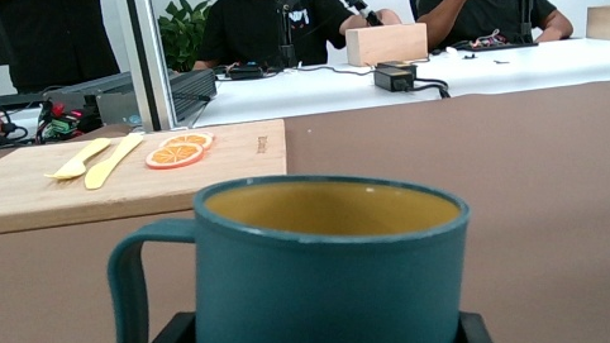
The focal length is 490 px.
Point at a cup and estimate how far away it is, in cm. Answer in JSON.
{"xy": [330, 274], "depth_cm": 9.7}
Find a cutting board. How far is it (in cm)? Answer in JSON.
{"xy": [6, 198], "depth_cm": 42.7}
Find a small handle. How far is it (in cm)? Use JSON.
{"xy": [124, 267], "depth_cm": 13.6}
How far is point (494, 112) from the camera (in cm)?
65.8
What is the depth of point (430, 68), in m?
1.12
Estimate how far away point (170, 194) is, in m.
0.41
